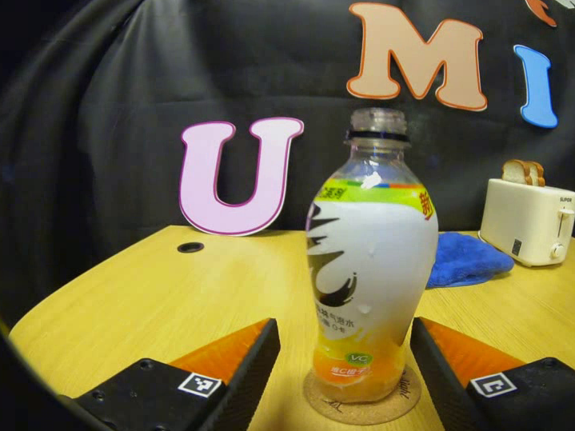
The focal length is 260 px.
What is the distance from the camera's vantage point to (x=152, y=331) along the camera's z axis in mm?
229

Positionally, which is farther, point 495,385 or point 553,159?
point 553,159

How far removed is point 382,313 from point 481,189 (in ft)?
1.952

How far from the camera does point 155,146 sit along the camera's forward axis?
1.862ft

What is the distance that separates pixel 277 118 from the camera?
525 mm

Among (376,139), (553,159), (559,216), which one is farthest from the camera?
(553,159)

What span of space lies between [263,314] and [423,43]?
2.241 feet

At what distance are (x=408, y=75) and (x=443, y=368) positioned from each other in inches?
23.27

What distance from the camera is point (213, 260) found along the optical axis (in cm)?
43.2

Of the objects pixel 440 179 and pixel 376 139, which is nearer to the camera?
pixel 376 139

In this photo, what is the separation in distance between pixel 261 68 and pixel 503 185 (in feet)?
1.968

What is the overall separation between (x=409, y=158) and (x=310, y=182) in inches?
8.93

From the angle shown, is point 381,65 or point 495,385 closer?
point 495,385

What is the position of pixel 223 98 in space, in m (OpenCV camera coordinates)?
(-0.163, -0.302, 0.530)

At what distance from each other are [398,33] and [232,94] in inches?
16.56

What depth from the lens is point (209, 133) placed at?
55.3 centimetres

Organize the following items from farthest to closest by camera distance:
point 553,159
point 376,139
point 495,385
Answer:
point 553,159 > point 376,139 > point 495,385

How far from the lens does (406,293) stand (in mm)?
94

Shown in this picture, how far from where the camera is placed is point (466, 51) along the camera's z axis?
1.277ft

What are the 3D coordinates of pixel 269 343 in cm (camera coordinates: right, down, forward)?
(-1.4, 8.1, 12.8)

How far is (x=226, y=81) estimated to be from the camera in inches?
20.37

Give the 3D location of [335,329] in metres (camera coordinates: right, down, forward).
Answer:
(0.020, 0.061, 0.108)

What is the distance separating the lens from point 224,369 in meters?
0.093
